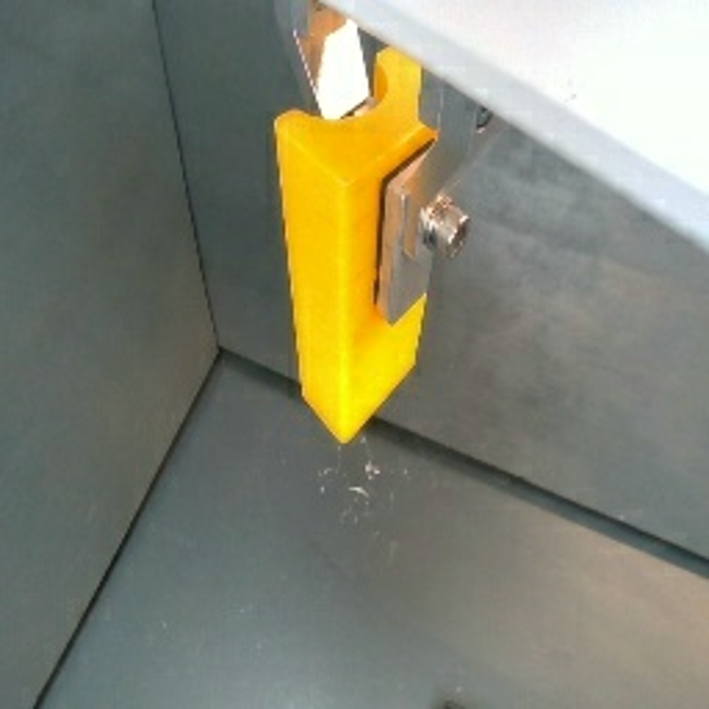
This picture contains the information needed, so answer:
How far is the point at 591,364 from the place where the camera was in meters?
0.277

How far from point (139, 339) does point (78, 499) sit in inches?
3.32

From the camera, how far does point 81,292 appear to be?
0.272m

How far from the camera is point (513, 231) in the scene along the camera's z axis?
11.09 inches

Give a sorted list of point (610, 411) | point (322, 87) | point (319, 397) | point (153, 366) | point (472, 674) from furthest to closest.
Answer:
1. point (153, 366)
2. point (610, 411)
3. point (472, 674)
4. point (319, 397)
5. point (322, 87)

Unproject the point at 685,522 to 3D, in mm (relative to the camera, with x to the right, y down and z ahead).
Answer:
(216, 78, 273)

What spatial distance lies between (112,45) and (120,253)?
4.51 inches

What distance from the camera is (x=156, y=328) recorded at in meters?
0.303

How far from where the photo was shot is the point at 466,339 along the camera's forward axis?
0.293m

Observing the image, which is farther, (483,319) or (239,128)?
(239,128)

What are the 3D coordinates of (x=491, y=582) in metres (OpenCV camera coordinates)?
(0.092, 0.107, 0.274)

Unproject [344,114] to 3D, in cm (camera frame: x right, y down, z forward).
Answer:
(0.0, -5.3, 12.7)

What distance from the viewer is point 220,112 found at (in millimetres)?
324

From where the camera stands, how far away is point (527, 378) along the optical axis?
0.939 feet

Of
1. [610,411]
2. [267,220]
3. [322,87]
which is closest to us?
[322,87]

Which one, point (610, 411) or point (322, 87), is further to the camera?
point (610, 411)

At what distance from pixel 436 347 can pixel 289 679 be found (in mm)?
180

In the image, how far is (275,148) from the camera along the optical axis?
31.6 centimetres

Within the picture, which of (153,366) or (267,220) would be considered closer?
(153,366)

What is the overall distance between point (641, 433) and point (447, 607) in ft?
0.488

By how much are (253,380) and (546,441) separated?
213mm

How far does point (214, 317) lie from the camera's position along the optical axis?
1.105ft

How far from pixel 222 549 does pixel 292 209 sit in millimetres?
205
